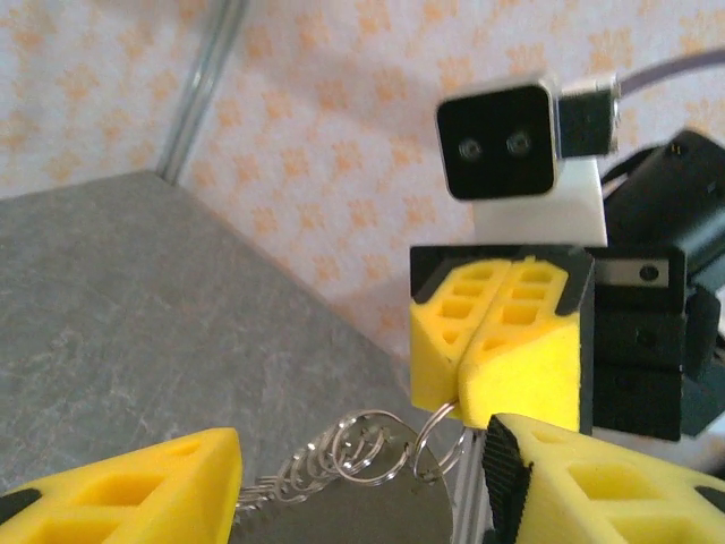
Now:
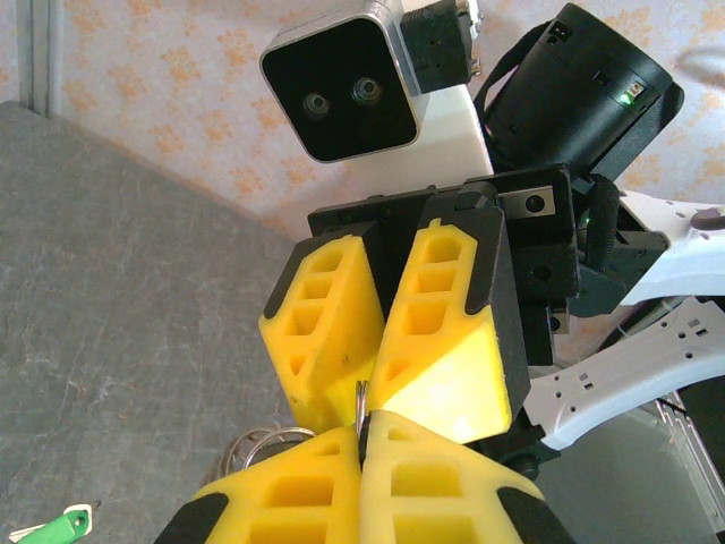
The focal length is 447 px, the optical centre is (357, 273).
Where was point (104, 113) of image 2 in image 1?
[219, 190]
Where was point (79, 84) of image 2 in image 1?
[206, 164]
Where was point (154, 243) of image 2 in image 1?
[237, 308]
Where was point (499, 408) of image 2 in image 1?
moved
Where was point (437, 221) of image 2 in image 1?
moved
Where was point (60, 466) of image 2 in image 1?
hidden
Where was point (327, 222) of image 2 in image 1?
moved
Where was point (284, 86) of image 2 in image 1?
moved
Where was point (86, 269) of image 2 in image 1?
[176, 320]
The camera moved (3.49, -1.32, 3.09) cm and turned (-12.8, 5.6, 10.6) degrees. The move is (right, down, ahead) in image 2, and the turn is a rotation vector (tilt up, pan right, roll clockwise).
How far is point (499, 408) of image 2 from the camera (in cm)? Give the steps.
Same point in image 1: it moved, so can't triangulate
Depth by eye ~ 11.1 cm
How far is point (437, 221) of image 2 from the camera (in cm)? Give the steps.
Same point in image 1: it moved, so can't triangulate
Depth by eye ~ 13.5 cm
